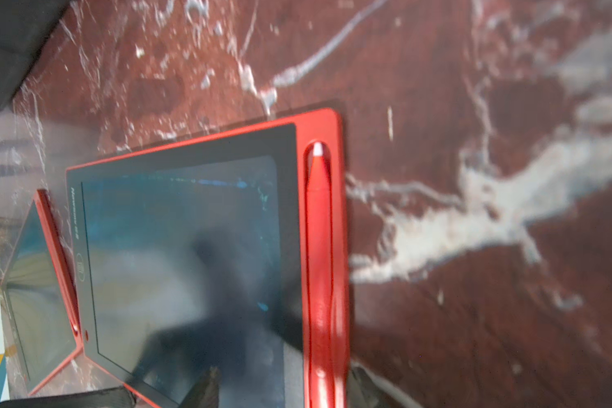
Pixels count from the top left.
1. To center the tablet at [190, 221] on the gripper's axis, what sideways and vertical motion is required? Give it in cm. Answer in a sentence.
The sideways and vertical offset from the gripper's axis to the tablet at [190, 221] is 4.4 cm to the left and 3.0 cm up.
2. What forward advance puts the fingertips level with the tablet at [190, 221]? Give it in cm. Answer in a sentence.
The fingertips would draw even with the tablet at [190, 221] after a forward move of 5.6 cm.
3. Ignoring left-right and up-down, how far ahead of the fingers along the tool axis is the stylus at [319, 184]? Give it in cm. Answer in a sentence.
The forward distance from the fingertips along the approach axis to the stylus at [319, 184] is 2.6 cm.
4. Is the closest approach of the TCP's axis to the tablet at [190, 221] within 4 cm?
no
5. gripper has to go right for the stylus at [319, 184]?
yes
